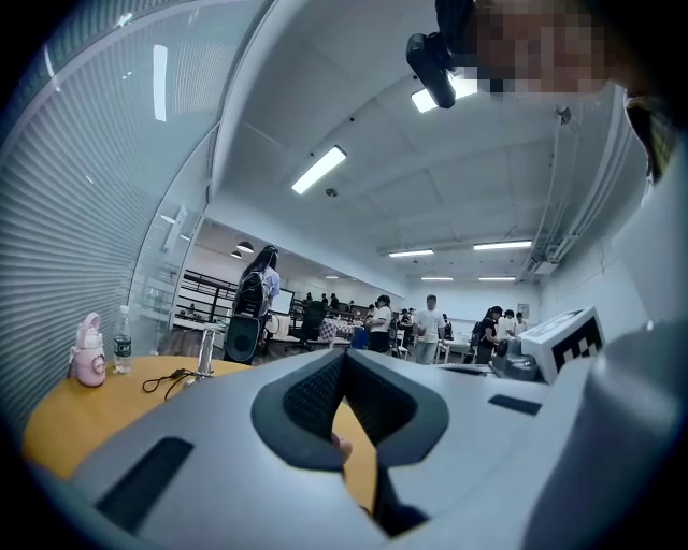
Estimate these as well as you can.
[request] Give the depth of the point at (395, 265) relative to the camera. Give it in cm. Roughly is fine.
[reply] Maybe 665 cm.
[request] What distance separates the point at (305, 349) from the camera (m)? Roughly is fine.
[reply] Somewhere near 3.24 m.
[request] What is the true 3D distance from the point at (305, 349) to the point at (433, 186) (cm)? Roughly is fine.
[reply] It comes to 429 cm.
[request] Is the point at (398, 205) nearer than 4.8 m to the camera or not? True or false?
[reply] True.
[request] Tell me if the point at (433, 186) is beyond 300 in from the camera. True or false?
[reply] False.
